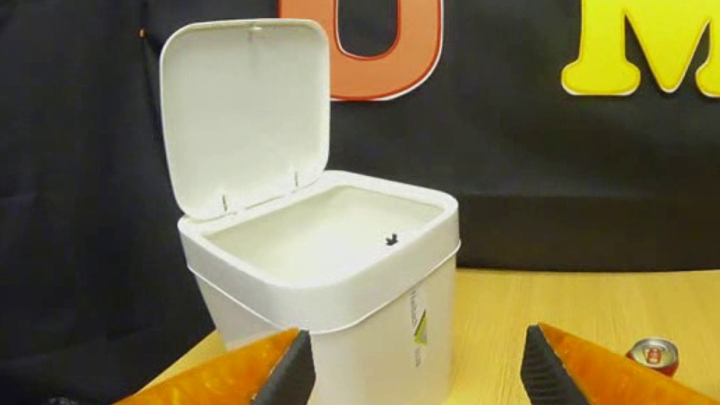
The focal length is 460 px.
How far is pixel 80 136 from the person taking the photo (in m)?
0.68

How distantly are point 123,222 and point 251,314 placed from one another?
23.08 inches

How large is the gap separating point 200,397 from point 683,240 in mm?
730

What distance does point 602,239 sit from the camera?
637 mm

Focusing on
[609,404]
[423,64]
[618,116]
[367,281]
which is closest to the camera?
[609,404]

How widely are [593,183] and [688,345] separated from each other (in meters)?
0.31

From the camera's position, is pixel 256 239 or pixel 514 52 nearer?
pixel 256 239

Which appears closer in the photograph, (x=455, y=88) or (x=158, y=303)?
(x=455, y=88)

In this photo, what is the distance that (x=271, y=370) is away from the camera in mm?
123

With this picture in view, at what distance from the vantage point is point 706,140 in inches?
19.14

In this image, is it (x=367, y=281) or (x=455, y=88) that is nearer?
(x=367, y=281)

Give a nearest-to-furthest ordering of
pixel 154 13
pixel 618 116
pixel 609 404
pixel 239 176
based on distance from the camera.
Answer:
pixel 609 404 < pixel 239 176 < pixel 618 116 < pixel 154 13

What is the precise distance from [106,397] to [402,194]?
86.5 cm

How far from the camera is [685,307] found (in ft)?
1.72

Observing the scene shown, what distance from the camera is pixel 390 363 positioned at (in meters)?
0.36

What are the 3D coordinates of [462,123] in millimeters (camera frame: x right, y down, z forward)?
(149, -130, 628)

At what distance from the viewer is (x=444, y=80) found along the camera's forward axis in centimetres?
61.3

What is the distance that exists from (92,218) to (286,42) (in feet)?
1.91

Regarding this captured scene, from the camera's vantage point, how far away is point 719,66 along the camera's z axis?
442 millimetres

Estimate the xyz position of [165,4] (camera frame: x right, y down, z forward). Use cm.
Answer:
(-37.5, -39.1, 69.1)

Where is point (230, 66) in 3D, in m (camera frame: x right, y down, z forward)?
(-0.117, -0.131, 0.364)

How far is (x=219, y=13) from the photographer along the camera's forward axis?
68.1cm

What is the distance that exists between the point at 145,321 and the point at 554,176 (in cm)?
85.0
